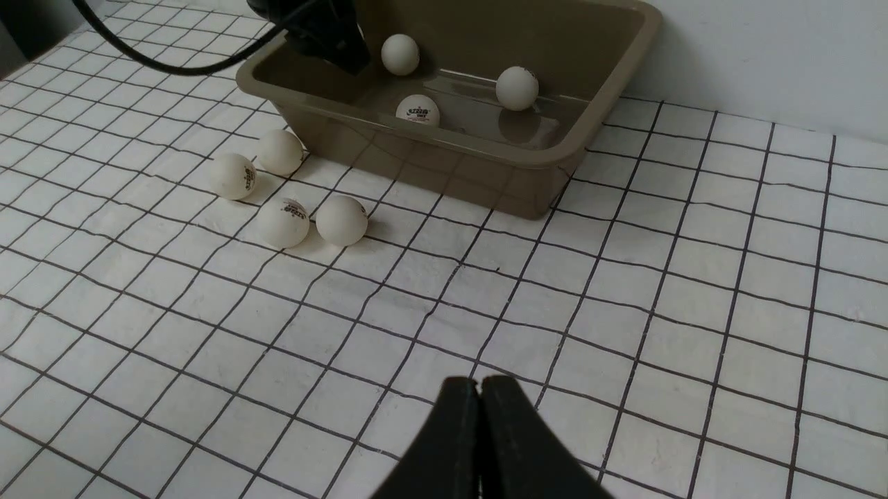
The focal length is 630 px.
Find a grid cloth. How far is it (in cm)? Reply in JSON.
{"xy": [226, 366], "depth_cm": 45.1}
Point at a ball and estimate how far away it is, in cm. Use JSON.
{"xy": [340, 217], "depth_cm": 49.6}
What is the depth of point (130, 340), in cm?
47.8
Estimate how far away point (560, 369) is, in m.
0.42
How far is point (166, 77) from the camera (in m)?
0.75
